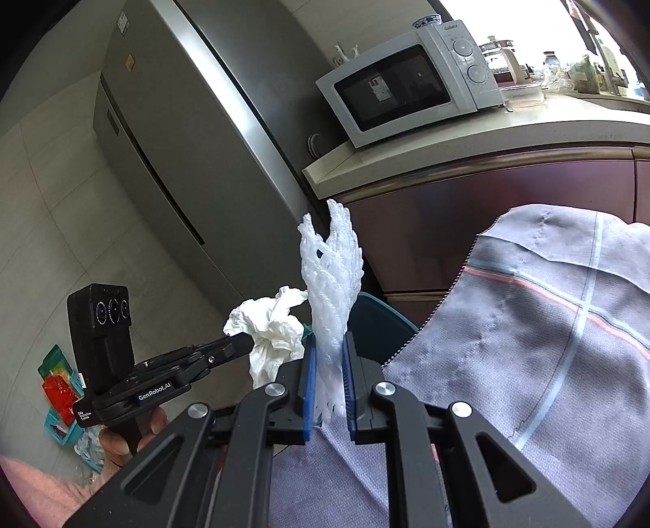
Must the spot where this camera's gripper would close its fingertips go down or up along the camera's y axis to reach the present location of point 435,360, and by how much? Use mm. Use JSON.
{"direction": "down", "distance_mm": 27}

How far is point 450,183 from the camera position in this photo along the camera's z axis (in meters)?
0.412

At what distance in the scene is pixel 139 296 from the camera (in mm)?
1008

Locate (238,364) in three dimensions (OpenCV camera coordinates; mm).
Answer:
(-555, 528, 1435)

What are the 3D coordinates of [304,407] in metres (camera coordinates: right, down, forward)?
(-0.007, 0.041, 0.073)

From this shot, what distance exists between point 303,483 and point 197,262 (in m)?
1.067

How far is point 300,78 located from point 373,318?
74.9cm

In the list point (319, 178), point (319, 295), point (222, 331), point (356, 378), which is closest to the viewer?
point (356, 378)

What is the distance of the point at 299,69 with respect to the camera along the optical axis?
23.30 inches

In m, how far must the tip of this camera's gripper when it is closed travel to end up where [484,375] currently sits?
0.117

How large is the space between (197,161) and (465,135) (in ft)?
2.100

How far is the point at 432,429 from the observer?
62mm

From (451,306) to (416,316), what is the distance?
55.8 cm

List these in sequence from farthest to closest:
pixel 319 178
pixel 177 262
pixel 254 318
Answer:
pixel 177 262 → pixel 319 178 → pixel 254 318

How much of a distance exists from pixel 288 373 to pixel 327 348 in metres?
0.031

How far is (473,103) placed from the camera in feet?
1.310

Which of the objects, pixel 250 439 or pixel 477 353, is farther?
pixel 477 353

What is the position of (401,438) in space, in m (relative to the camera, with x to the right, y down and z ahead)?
(0.019, 0.041, 0.053)

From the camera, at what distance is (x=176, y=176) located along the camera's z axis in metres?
0.644

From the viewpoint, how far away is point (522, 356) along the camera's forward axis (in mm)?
136

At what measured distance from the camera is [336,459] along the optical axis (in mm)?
151

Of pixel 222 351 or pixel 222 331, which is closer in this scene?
pixel 222 351

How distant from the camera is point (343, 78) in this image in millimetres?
508

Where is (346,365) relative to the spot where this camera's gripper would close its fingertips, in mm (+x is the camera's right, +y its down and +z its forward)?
(7, -2, -33)

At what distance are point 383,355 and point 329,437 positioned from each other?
28.2 cm

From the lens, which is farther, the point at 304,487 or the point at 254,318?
the point at 254,318

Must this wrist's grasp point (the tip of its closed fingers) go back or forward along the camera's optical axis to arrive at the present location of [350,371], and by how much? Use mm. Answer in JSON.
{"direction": "back", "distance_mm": 37}
